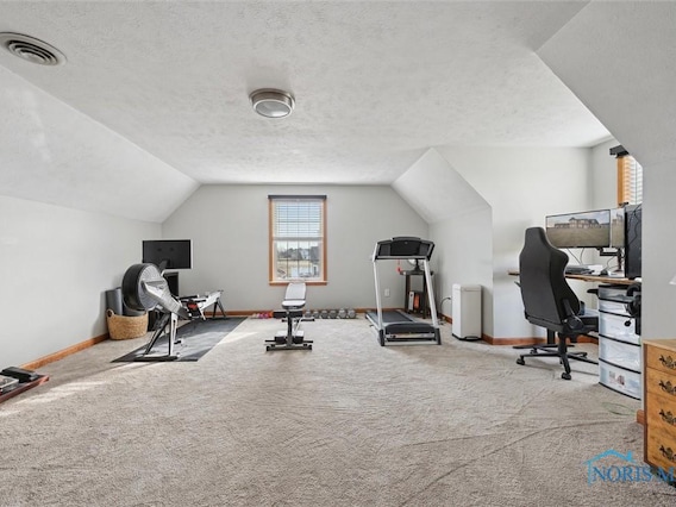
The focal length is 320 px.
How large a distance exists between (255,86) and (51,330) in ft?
11.0

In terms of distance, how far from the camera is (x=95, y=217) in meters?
4.15

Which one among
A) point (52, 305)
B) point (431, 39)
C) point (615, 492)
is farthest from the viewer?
point (52, 305)

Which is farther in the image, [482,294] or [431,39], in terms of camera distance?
[482,294]

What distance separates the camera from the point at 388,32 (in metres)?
1.81

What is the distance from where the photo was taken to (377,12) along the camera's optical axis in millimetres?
1646

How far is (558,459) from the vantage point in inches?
68.0

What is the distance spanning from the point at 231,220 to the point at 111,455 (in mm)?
4521

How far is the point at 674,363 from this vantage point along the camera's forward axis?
153 cm

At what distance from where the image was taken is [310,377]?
2912 mm

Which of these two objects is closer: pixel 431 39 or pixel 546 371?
pixel 431 39

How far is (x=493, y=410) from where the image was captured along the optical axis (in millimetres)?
2294

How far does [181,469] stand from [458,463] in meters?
1.43

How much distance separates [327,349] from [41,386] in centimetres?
264

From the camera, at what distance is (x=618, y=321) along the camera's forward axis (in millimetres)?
2659

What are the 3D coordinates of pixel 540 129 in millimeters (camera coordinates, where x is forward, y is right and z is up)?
(3338, 2073, 1271)

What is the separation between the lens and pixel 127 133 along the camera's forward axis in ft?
10.5

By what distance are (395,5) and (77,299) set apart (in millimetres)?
4406

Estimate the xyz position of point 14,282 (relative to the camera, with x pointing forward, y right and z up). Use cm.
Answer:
(296, -301, -27)

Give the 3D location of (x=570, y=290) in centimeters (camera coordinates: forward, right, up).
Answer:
(291, 207, -34)

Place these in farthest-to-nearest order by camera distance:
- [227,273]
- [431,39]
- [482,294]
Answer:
[227,273]
[482,294]
[431,39]

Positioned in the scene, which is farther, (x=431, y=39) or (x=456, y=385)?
(x=456, y=385)

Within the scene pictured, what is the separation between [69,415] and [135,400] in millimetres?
389
